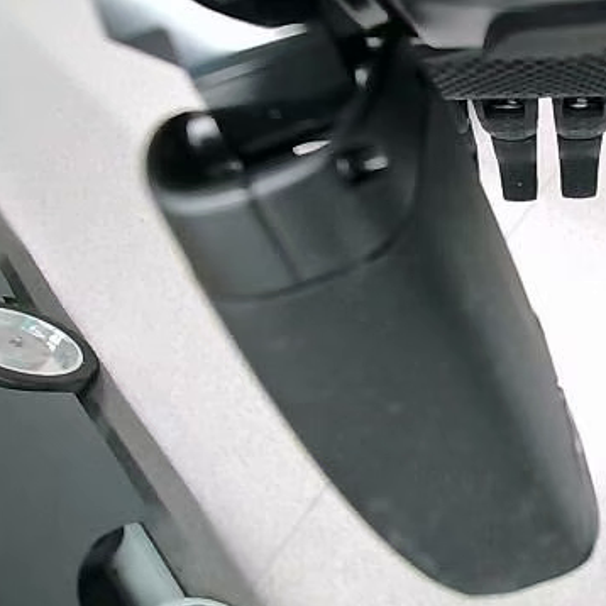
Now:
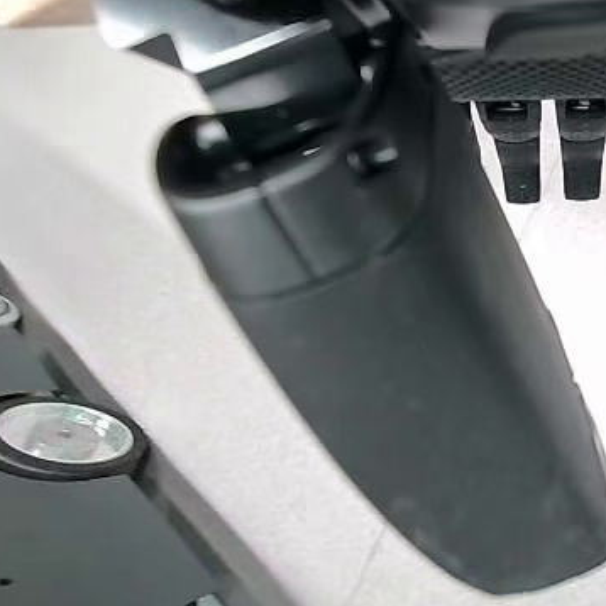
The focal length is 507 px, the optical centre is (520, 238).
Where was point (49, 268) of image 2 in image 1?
[24, 173]
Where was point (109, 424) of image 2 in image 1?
[60, 340]
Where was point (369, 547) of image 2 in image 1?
[309, 500]
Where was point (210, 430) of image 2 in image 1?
[166, 363]
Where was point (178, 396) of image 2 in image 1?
[138, 324]
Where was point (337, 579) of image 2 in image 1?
[271, 528]
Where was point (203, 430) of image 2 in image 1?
[159, 362]
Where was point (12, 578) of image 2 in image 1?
out of view
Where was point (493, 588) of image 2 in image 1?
on the gripper
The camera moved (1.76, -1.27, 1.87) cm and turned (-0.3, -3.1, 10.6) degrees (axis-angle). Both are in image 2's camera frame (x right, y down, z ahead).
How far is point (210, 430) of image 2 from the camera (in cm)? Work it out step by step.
Match in image 1: (166, 363)
Lens distortion: small
With the camera's turn undone = (166, 363) rotated by (0.3, 3.1, -10.6) degrees = (233, 414)
Disparity in x = 233 − 210 = 23 px
Pixels from centre = 233 − 520 = -287 px
Depth = (focal length × move right − pixels from centre × move ahead) / disparity = (507 × 1.76 − (-287) × 1.87) / 23 = (892.32 − (-536.69)) / 23 = 1429.01 / 23 = 62.1 cm
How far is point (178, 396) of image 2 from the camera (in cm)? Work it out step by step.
Match in image 1: (138, 324)
Lens distortion: small
With the camera's turn undone = (138, 324) rotated by (0.3, 3.1, -10.6) degrees = (201, 382)
Disparity in x = 201 − 178 = 23 px
Pixels from centre = 201 − 520 = -319 px
Depth = (focal length × move right − pixels from centre × move ahead) / disparity = (507 × 1.76 − (-319) × 1.87) / 23 = (892.32 − (-596.53)) / 23 = 1488.85 / 23 = 64.7 cm
